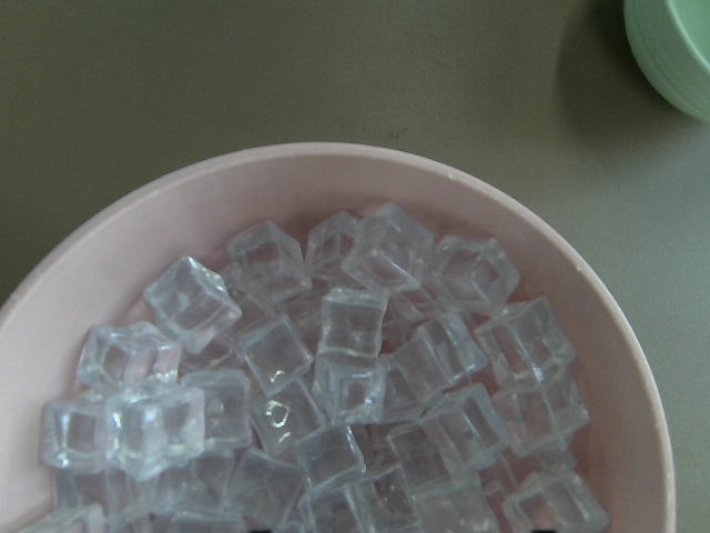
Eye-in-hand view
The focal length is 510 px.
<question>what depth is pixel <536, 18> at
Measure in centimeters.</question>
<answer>27.1 centimeters</answer>
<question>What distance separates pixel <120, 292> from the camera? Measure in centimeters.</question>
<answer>16.4 centimeters</answer>
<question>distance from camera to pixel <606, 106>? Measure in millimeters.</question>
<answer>272 millimeters</answer>
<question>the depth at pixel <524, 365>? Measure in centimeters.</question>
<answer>17.4 centimeters</answer>
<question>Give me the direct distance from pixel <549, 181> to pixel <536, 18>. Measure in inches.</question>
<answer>3.4 inches</answer>
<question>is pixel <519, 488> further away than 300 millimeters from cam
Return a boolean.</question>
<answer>false</answer>
